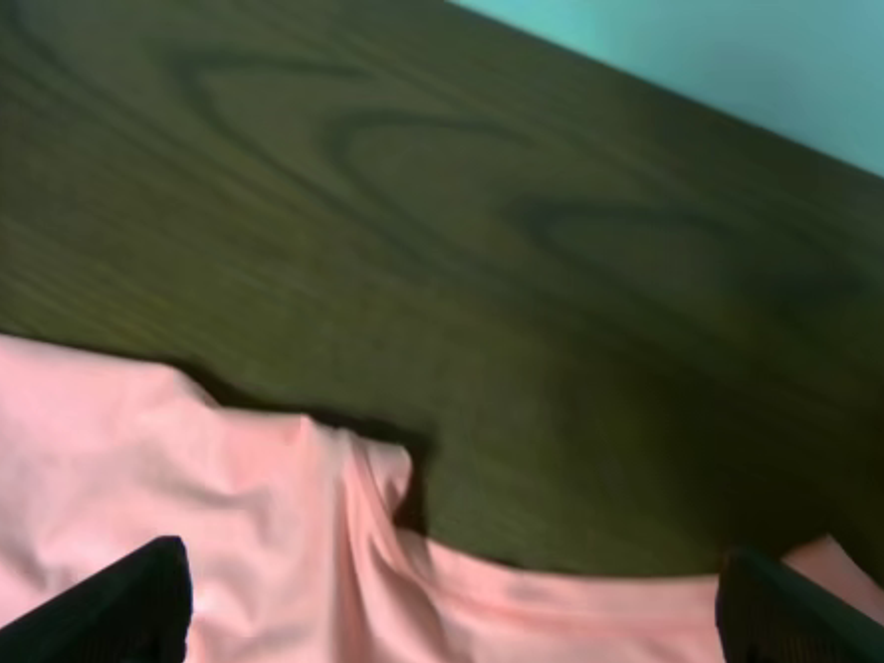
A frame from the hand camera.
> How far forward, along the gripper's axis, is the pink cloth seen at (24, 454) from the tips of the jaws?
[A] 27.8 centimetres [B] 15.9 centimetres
[B] 15.9 centimetres
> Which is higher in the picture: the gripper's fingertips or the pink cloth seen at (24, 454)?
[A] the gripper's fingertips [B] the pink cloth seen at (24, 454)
[B] the pink cloth seen at (24, 454)
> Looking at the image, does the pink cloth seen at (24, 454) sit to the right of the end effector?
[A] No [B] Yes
[A] No
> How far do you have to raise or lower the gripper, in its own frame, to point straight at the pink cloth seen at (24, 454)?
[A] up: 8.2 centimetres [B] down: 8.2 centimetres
[B] down: 8.2 centimetres
